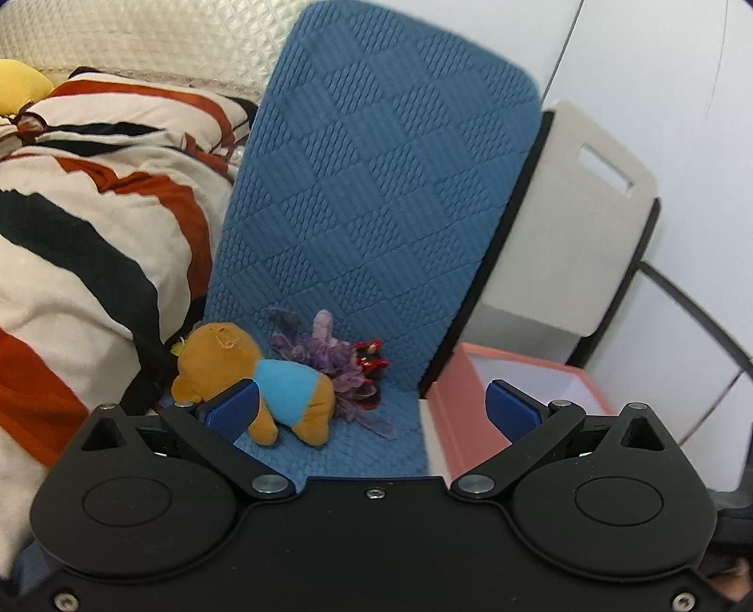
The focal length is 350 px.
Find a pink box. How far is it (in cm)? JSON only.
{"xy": [469, 438], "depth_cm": 43.3}
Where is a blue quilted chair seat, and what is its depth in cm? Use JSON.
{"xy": [393, 134], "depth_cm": 42.9}
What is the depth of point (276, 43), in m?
0.949
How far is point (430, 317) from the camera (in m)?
0.529
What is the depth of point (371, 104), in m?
0.412
